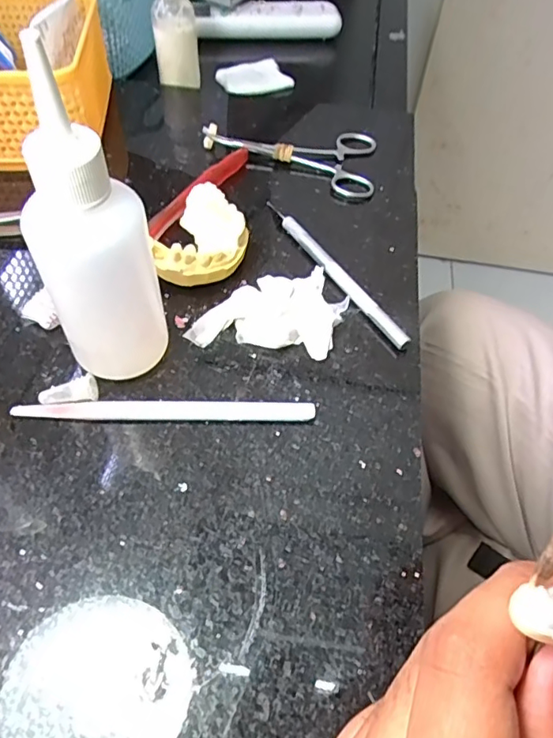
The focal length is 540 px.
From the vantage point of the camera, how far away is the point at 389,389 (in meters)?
0.27

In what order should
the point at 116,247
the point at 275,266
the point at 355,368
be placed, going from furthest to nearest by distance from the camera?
the point at 275,266 → the point at 355,368 → the point at 116,247

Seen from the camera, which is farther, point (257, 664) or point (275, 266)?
point (275, 266)

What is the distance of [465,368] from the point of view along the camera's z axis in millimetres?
404

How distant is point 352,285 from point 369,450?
100 millimetres

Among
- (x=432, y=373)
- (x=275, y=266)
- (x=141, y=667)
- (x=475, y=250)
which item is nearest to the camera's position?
(x=141, y=667)

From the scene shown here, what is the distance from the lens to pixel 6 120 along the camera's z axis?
33.4cm

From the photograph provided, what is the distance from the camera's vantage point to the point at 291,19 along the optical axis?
536 millimetres

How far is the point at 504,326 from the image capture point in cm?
40.5

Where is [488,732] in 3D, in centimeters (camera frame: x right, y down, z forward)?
(3.7, 6.3, 9.4)

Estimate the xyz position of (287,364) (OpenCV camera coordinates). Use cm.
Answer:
(0.6, -0.2, 27.6)

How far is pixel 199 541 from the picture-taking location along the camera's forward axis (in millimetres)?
221

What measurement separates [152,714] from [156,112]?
0.44m

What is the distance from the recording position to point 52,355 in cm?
27.3

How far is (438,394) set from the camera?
411 millimetres

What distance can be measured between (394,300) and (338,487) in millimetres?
121

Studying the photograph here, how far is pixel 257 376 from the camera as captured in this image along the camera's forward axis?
0.27 m

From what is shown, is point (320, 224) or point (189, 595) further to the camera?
point (320, 224)

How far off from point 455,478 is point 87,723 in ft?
1.03

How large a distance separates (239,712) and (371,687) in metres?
0.05

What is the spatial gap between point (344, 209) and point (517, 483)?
0.23m

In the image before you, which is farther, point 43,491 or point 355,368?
point 355,368

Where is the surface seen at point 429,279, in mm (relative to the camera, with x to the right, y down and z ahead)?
(412, -242, 1465)
